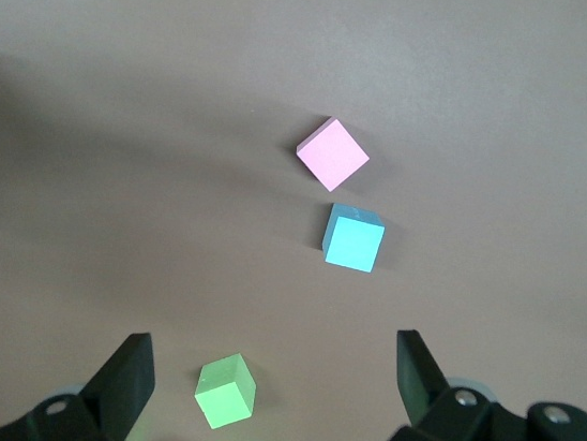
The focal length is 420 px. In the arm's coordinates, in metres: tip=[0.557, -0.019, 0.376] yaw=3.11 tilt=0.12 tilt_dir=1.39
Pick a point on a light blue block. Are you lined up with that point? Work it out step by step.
Light blue block: pixel (355, 240)
Going straight down, the gripper lands at: (297, 163)
Gap right in the picture: about 0.070 m
Gap up in the picture: about -0.084 m
Picture right, in the arm's axes = (cos(yaw), sin(yaw)) = (cos(3.11), sin(3.11)) = (-1.000, 0.032)
Picture up, in the arm's axes = (-sin(yaw), cos(yaw)) = (-0.032, -1.000)
Move = gap right * picture right + gap up * picture up = 0.070 * (-1.000, 0.032) + (-0.084) * (-0.032, -1.000) = (-0.067, 0.086) m
Target = tip + move = (0.557, -0.019) + (-0.067, 0.086) = (0.490, 0.067) m
Distance to move = sqrt((-0.067)^2 + 0.086^2) = 0.109 m
Lined up (within 0.02 m)? 0.109 >= 0.02, so no
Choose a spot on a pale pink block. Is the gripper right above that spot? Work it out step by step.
Pale pink block: pixel (332, 153)
Going straight down, the gripper lands at: (297, 163)
Gap right in the picture: about 0.041 m
Gap up in the picture: about 0.022 m
Picture right, in the arm's axes = (cos(yaw), sin(yaw)) = (cos(3.11), sin(3.11)) = (-1.000, 0.032)
Picture up, in the arm's axes = (-sin(yaw), cos(yaw)) = (-0.032, -1.000)
Move = gap right * picture right + gap up * picture up = 0.041 * (-1.000, 0.032) + 0.022 * (-0.032, -1.000) = (-0.042, -0.021) m
Target = tip + move = (0.557, -0.019) + (-0.042, -0.021) = (0.515, -0.040) m
Distance to move = sqrt((-0.042)^2 + (-0.021)^2) = 0.047 m
Lined up (within 0.02 m)? 0.047 >= 0.02, so no
